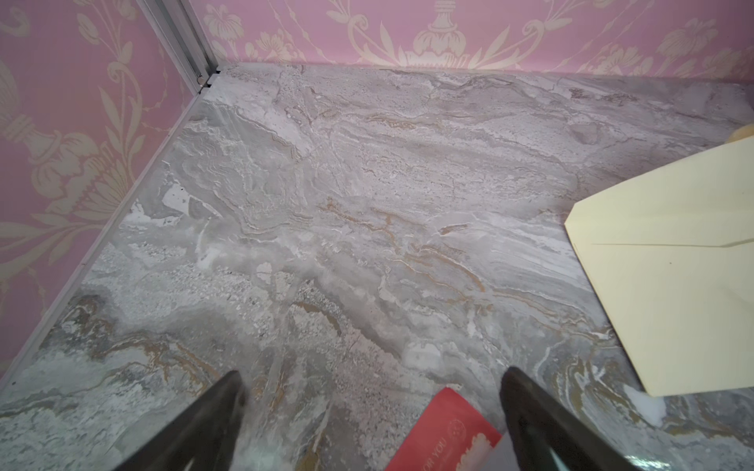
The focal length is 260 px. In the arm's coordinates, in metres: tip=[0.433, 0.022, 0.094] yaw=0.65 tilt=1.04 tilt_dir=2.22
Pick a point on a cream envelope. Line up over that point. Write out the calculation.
Cream envelope: at (661, 234)
Spot straight below the gripper: (373, 393)
Gap right in the picture ≈ 0.225 m
Gap up in the picture ≈ 0.101 m
Picture right, in the arm's axes = (cos(yaw), sin(yaw)) = (cos(0.65), sin(0.65)) = (0.796, 0.605)
Picture up, in the arm's axes = (-sin(yaw), cos(yaw)) = (-0.605, 0.796)
Move = gap right × picture right + gap up × picture up = 0.225 × (0.796, 0.605) + 0.101 × (-0.605, 0.796) = (0.118, 0.217) m
Target = tip + move = (0.433, 0.022) + (0.118, 0.217) = (0.551, 0.239) m
Length of the move = √(0.118² + 0.217²) = 0.247 m
Already lined up (within 0.02 m)? 0.247 ≥ 0.02, so no
